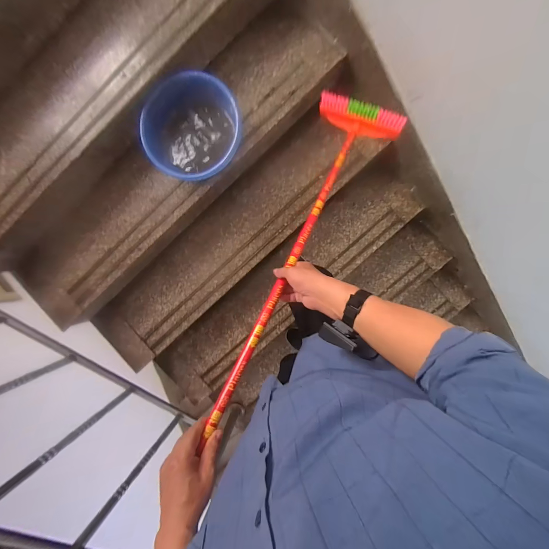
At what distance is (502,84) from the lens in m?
0.743

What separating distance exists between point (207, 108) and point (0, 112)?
1.941 ft

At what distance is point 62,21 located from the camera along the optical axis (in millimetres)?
747

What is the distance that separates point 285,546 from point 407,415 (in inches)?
5.56

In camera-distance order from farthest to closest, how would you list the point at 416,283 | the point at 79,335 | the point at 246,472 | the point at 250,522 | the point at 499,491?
the point at 416,283, the point at 79,335, the point at 246,472, the point at 250,522, the point at 499,491

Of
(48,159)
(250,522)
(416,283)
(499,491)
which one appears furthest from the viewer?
(416,283)

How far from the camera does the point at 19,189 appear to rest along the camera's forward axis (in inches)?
31.75

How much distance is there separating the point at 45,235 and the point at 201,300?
563 mm

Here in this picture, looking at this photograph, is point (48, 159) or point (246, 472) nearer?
point (246, 472)

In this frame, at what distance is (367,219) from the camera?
1136 mm

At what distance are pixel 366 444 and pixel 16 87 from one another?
1202 millimetres

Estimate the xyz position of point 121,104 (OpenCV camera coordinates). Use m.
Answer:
(-0.454, -0.505, 0.776)

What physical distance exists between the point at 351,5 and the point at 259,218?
0.664 metres

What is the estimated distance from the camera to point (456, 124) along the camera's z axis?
869 millimetres

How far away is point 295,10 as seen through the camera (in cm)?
84.9

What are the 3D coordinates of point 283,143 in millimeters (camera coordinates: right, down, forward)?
(35, -528, 1052)

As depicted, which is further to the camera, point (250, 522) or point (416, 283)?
point (416, 283)

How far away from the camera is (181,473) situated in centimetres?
39.6

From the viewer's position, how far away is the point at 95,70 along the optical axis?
0.769 metres

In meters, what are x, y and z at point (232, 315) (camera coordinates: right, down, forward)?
(-0.198, 0.193, 1.218)

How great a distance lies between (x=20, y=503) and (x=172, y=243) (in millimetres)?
807

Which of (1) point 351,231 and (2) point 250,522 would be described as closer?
(2) point 250,522

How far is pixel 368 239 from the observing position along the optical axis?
1.144m
